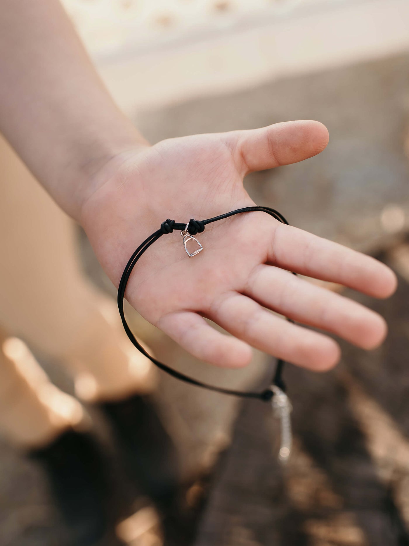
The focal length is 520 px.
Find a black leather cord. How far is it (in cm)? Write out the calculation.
Pixel: (193, 231)
Edges: (170, 219), (222, 393)
Size in the image = √((222 − 170)² + (393 − 219)²) = 182 px
Real size ≈ 6.8 cm
Depth = focal length × real size / size in the image = 520 × 6.8 / 182 = 19.4 cm
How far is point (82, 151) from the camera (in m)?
0.229
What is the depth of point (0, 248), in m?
0.257
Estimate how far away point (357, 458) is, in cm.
28.4
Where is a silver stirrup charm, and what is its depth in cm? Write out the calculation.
Pixel: (188, 238)
Edges: (186, 224), (196, 254)
Size in the image = √((196 − 186)² + (254 − 224)²) = 32 px
Real size ≈ 1.2 cm
Depth = focal length × real size / size in the image = 520 × 1.2 / 32 = 19.5 cm
